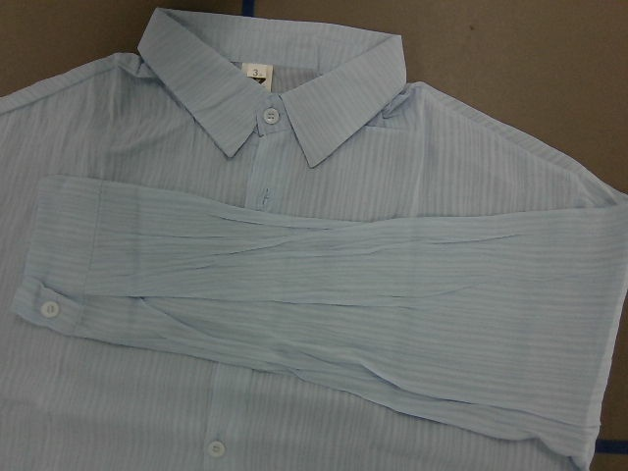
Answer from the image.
- Can you tell how far the spot at x=192, y=167 is from the camera? (Unit: centimeters) Reply in plain English.
- Close to 36.0cm.
- If you stretched a string from the spot at x=78, y=409 straight to the spot at x=567, y=36, how long would it be? (Unit: centimeters) Reply in plain English.
- My estimate is 48.1cm.
- Could you estimate how far the spot at x=78, y=409 is from the camera? (Unit: centimeters) Reply in plain English.
- Estimated at 33.5cm.
- please estimate depth for the spot at x=322, y=431
(Unit: centimeters) Reply in plain English.
- Roughly 32.9cm from the viewpoint.
